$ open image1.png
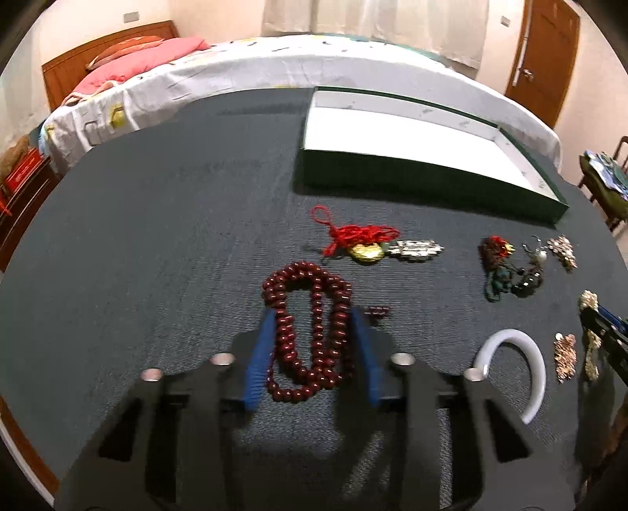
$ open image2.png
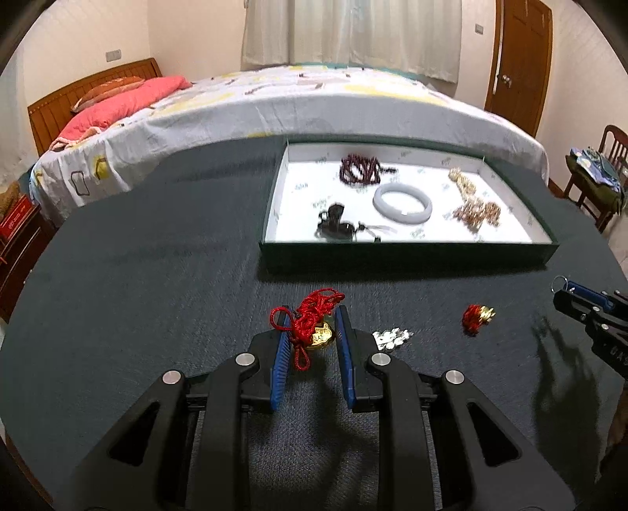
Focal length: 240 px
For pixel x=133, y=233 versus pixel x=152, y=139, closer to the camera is pixel x=133, y=233.
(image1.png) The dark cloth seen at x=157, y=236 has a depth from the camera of 160 mm.
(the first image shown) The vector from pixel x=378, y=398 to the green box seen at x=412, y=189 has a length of 173 mm.
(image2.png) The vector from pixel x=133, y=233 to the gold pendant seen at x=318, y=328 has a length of 268 mm.
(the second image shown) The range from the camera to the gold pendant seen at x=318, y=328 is 111 mm.
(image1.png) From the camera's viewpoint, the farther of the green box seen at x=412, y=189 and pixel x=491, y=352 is the green box seen at x=412, y=189.
